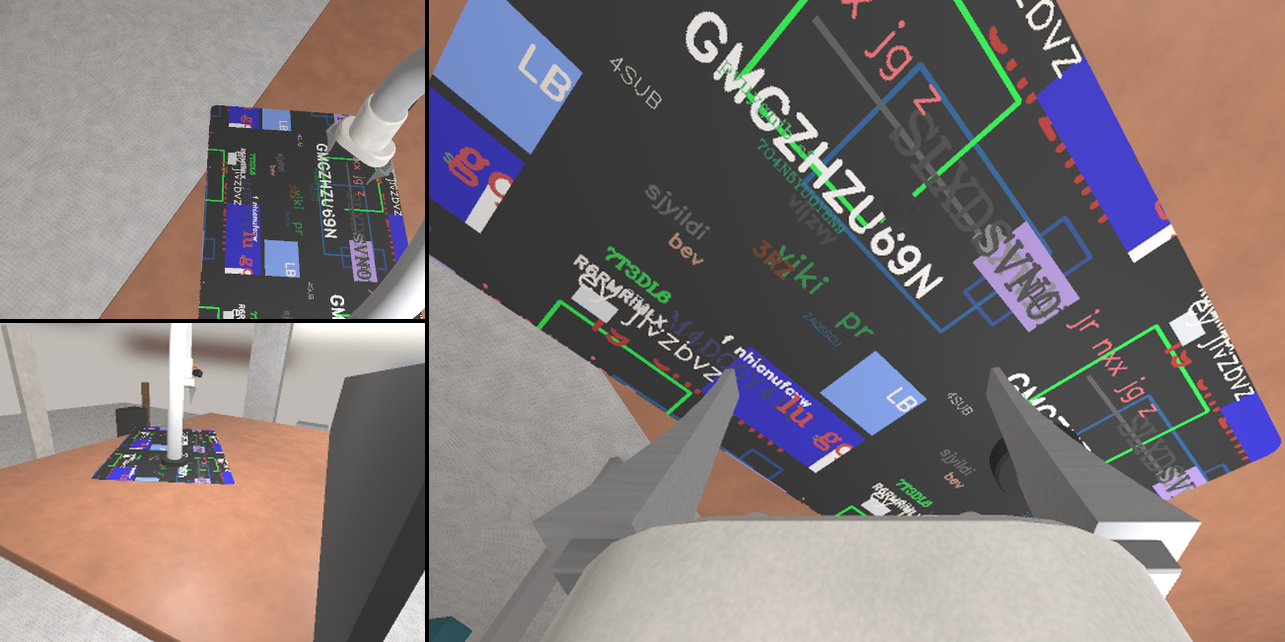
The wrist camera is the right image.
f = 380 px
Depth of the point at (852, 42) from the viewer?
Maybe 22.1cm.
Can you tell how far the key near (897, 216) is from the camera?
Roughly 26.5cm from the viewpoint.
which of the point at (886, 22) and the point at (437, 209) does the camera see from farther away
Probably the point at (437, 209).
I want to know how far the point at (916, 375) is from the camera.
The point at (916, 375) sits about 33.5cm away.
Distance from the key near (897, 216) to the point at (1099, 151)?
About 13.6cm apart.
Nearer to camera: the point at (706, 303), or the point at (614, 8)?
I'd say the point at (614, 8).
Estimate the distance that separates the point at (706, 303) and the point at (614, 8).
Close to 18.5cm.
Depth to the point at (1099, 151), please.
24.9cm from the camera.
